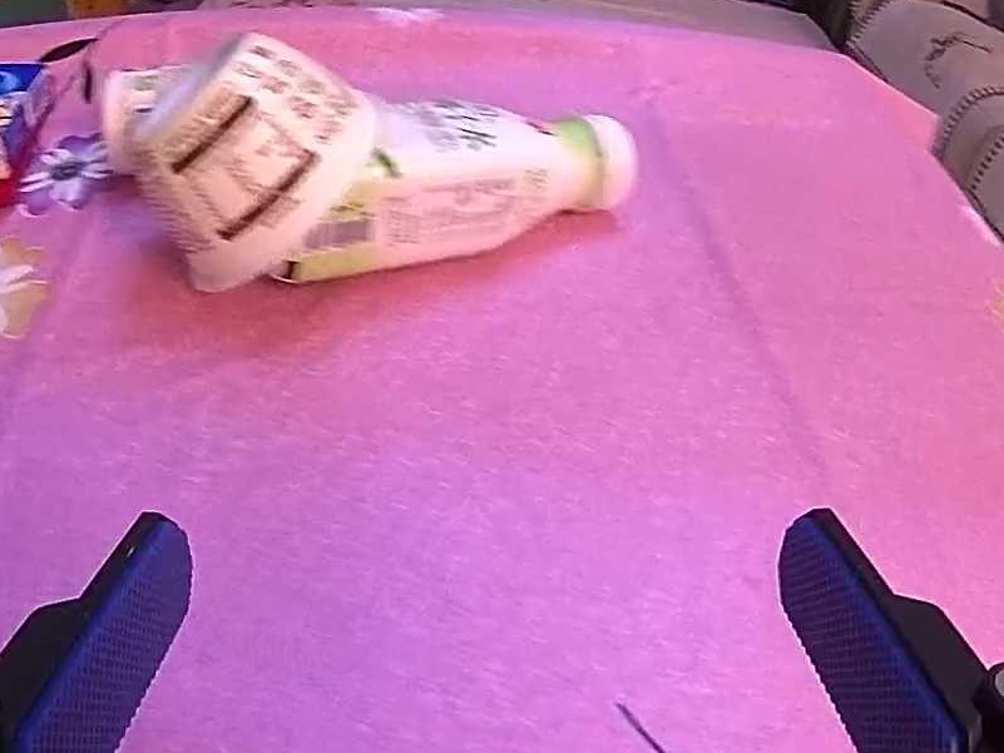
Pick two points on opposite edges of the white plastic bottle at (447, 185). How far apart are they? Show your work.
Actual span ≈ 5.7 cm
Edges: (433, 100), (459, 257)
Span in pixels = √((459 - 433)² + (257 - 100)²) = 159 px
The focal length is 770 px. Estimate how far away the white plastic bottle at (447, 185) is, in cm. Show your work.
Depth = focal length · actual span / span in pixels = 770 · 5.7 / 159 = 27.6 cm
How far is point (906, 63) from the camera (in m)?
1.56
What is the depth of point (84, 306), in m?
0.25
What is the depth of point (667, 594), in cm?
19.8
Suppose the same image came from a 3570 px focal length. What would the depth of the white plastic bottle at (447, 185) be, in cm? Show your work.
Depth = focal length · actual span / span in pixels = 3570 · 5.7 / 159 = 128.0 cm
